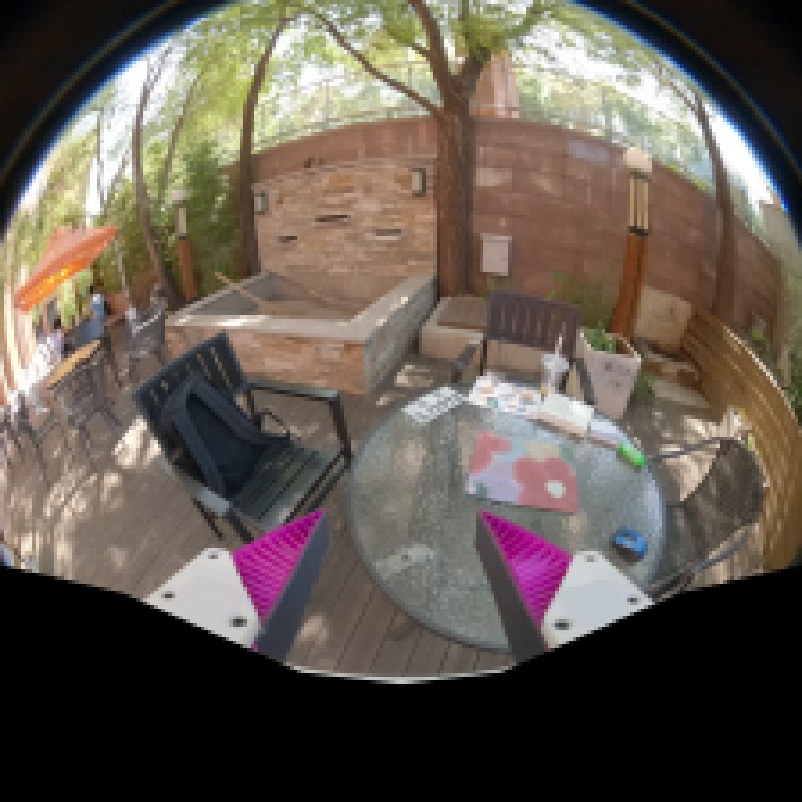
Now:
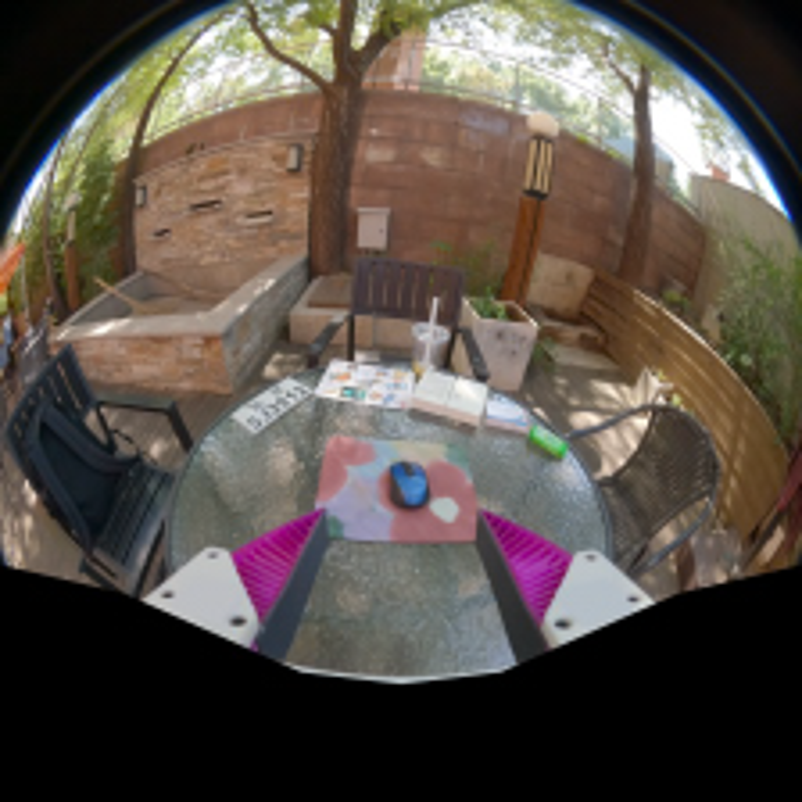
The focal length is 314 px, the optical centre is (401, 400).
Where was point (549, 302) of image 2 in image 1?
[654, 336]
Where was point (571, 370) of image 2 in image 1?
[668, 405]
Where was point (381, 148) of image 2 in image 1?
[497, 176]
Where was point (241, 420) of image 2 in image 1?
[411, 414]
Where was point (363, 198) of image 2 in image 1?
[485, 225]
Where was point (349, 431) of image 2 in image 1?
[493, 430]
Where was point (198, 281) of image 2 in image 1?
[327, 289]
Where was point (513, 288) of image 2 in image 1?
[622, 322]
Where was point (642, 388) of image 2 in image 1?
[726, 427]
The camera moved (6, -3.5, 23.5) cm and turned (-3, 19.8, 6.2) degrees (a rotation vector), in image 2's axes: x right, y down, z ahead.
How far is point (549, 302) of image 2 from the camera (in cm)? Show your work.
Match in image 1: (654, 336)
Lens distortion: too large to triangulate
Estimated depth ≈ 328.1 cm
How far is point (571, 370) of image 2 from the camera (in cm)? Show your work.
Match in image 1: (668, 405)
Lens distortion: too large to triangulate
Estimated depth ≈ 249.1 cm
